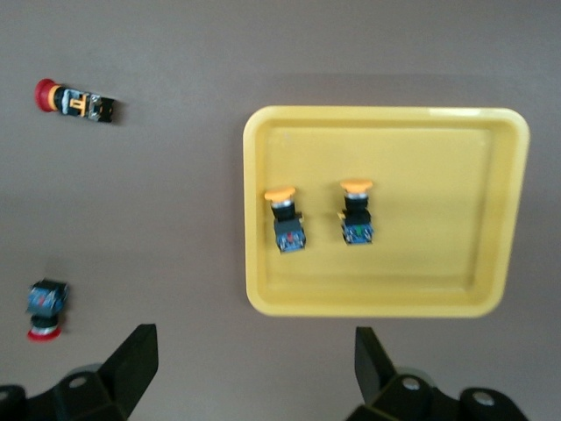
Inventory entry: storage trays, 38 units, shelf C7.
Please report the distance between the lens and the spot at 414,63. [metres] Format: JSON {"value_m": 0.397}
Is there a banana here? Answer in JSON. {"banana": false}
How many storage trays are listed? The entry lists 38 units.
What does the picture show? Two small dark objects with orange ends lie in a yellow tray, and two similar ones with red ends lie outside it on a grey surface, with black gripper fingers at the bottom edge.
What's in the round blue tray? The tray is yellow and rectangular; it holds two small objects.
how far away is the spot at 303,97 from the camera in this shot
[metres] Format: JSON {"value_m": 0.409}
